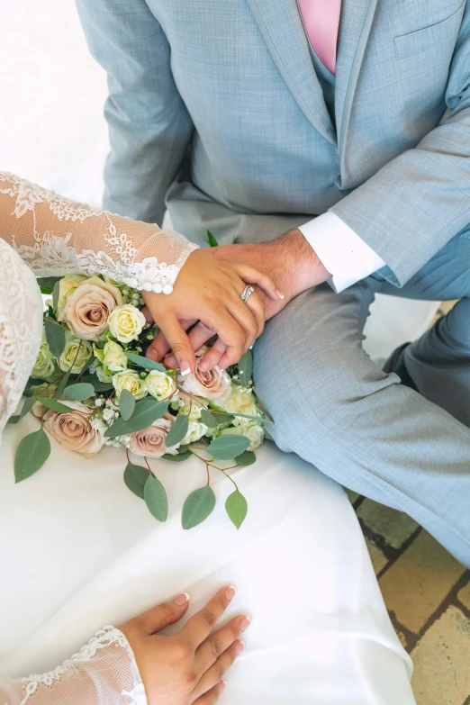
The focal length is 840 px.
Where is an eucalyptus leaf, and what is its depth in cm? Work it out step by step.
Location: (138, 418)
Opposite edges: (105, 436), (167, 402)
Size in pixels = sqrt((167 - 105)^2 + (436 - 402)^2) = 71 px
Real size ≈ 7.5 cm
Depth = focal length * real size / size in pixels = 840 * 7.5 / 71 = 88.7 cm
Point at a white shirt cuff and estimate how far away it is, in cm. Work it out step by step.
Location: (340, 250)
Opposite edges: (312, 220), (365, 277)
Size in pixels = sqrt((365 - 312)^2 + (277 - 220)^2) = 78 px
Real size ≈ 9.6 cm
Depth = focal length * real size / size in pixels = 840 * 9.6 / 78 = 103.4 cm
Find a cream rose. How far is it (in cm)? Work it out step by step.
Location: (91, 308)
Opposite edges: (75, 333), (107, 283)
Size in pixels = sqrt((107 - 75)^2 + (333 - 283)^2) = 59 px
Real size ≈ 6.5 cm
Depth = focal length * real size / size in pixels = 840 * 6.5 / 59 = 92.5 cm
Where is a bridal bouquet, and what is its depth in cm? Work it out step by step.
Location: (134, 399)
Opposite edges: (44, 332), (246, 501)
Size in pixels = sqrt((246 - 44)^2 + (501 - 332)^2) = 263 px
Real size ≈ 29.0 cm
Depth = focal length * real size / size in pixels = 840 * 29.0 / 263 = 92.6 cm
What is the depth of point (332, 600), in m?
0.914
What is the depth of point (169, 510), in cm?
90.9
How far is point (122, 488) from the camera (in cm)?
91.7
